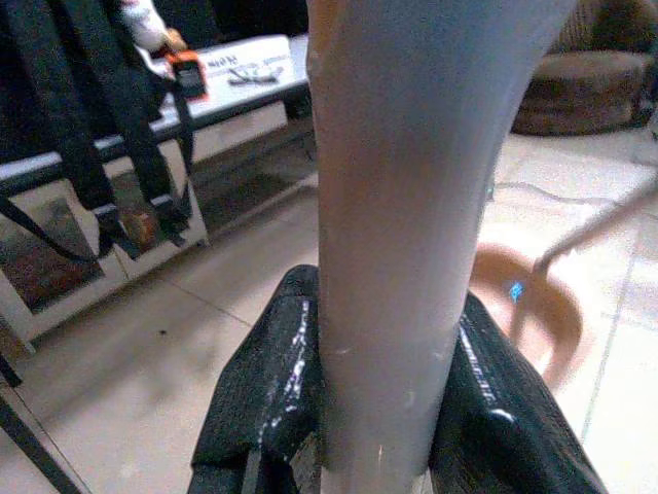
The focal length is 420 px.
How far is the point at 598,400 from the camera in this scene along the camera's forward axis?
2.827ft

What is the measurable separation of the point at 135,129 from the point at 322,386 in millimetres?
596

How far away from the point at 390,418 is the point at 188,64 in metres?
0.86

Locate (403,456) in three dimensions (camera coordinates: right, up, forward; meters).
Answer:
(0.011, -0.033, 0.067)

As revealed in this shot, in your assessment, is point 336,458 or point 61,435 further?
point 61,435

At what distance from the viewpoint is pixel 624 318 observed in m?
1.03

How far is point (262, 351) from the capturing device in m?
0.06

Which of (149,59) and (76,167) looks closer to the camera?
(76,167)

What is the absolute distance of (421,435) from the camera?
0.220 ft

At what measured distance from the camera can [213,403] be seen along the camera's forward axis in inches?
2.60

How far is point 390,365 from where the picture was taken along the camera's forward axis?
5.8cm

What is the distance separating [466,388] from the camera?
0.06 meters

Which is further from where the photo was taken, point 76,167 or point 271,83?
point 271,83

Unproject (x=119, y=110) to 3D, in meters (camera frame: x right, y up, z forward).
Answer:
(-0.281, 0.183, 0.551)

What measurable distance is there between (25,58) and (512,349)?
2.015ft

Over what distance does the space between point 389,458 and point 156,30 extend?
0.82 metres

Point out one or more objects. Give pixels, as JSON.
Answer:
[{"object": "broom handle", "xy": [401, 206]}]

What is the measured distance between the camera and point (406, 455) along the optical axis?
68 millimetres
